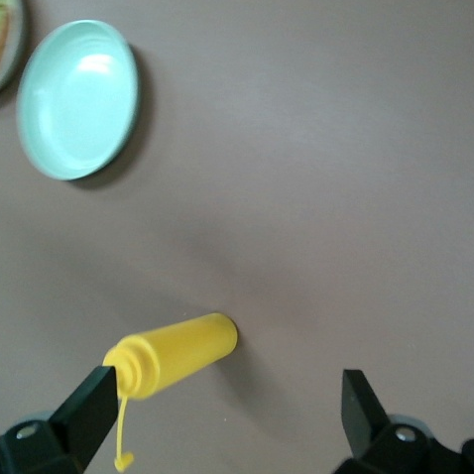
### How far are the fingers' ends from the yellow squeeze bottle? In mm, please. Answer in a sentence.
The yellow squeeze bottle sits 141 millimeters from the gripper's fingertips.

